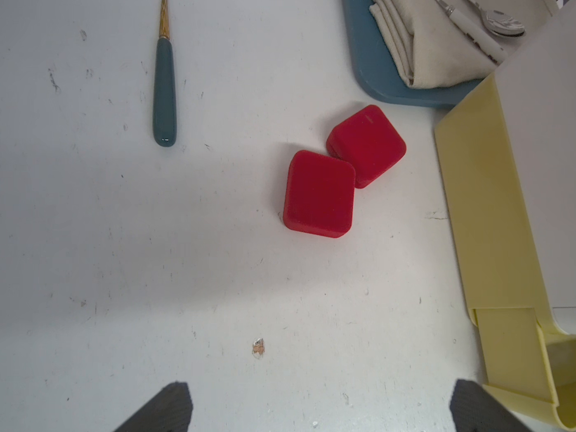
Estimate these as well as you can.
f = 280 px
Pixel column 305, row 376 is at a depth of 20.8 centimetres.
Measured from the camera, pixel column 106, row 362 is 18.6 centimetres away.
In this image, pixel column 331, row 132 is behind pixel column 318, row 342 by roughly 3.9 centimetres.
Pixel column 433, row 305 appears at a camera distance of 24.7 centimetres.
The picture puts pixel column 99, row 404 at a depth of 18.0 centimetres.
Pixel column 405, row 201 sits 27.0 centimetres from the camera.
